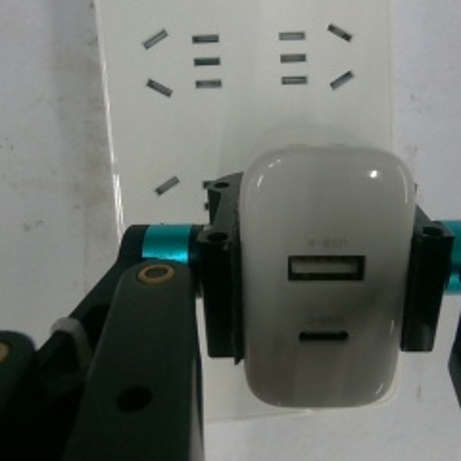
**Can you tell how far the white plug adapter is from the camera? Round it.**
Roughly 0.08 m.

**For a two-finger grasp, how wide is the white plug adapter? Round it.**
Maybe 0.03 m.

